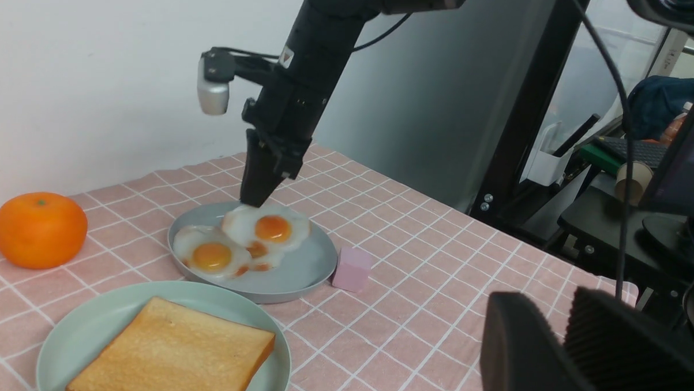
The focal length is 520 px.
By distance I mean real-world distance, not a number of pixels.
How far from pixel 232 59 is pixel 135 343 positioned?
0.240 m

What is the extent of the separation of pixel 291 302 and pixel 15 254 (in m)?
0.260

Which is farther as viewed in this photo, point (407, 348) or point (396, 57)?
point (396, 57)

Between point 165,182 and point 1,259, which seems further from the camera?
point 165,182

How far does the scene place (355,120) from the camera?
111.5 cm

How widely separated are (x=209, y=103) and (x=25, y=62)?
22.7cm

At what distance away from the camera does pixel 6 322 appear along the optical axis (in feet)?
1.391

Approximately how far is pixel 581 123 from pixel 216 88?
3.535 feet

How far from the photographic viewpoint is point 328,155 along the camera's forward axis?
1.002m

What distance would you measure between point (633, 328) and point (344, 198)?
73.8 centimetres

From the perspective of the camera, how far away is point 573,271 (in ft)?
2.646

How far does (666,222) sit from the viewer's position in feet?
3.618

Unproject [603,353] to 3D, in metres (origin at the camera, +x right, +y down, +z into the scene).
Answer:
(0.049, 0.030, 0.099)

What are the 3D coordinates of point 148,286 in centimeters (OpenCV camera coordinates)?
(-18.0, 8.3, 47.5)

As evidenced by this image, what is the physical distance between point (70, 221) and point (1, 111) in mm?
137

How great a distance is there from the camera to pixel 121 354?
38.8 cm

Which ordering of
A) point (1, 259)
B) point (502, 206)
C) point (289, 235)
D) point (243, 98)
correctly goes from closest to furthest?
point (1, 259) < point (289, 235) < point (243, 98) < point (502, 206)

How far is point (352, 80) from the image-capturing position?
1.033 meters

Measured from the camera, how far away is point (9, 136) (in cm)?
53.1

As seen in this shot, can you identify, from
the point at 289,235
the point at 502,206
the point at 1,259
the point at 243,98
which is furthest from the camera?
the point at 502,206

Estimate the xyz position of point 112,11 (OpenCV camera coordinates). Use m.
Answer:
(-0.254, -0.200, 0.571)

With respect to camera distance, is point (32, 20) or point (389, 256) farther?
point (389, 256)

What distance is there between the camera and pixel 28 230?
0.461m
